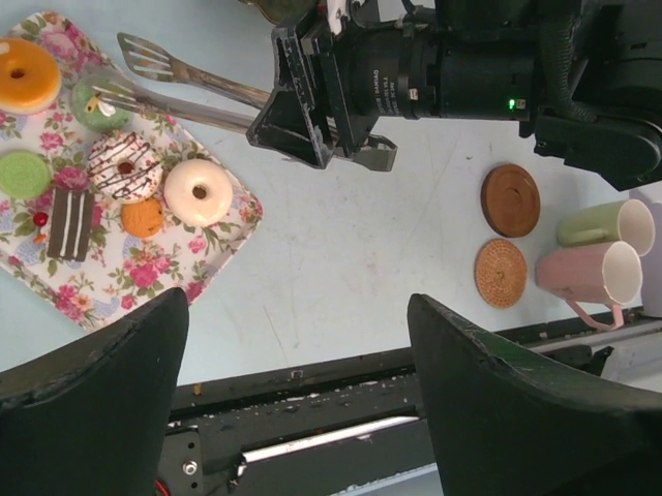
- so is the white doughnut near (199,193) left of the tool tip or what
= Yes
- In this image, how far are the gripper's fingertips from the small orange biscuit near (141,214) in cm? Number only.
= 34.1
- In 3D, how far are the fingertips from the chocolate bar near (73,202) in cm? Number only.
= 33.5
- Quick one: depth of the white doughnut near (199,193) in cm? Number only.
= 46.5
